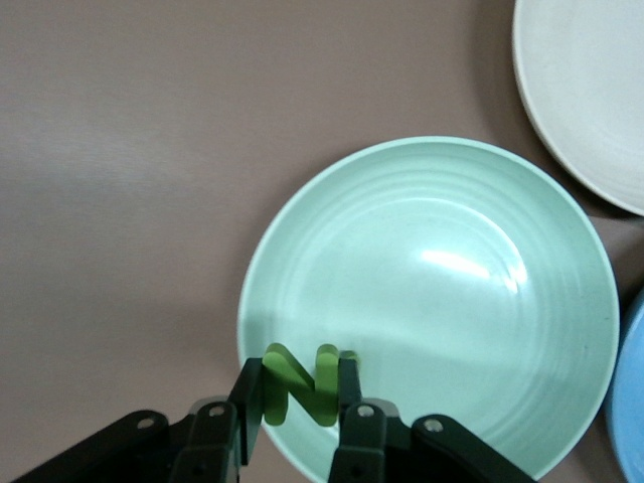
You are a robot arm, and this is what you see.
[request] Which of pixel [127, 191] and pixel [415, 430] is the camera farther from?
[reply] pixel [127, 191]
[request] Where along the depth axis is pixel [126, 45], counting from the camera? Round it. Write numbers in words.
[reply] twenty-one centimetres
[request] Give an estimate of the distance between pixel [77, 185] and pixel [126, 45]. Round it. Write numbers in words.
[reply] eight centimetres
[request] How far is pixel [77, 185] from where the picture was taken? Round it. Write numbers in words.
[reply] twenty-two centimetres
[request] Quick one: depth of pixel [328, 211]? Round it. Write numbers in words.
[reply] twenty-one centimetres
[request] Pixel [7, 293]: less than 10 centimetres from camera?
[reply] no
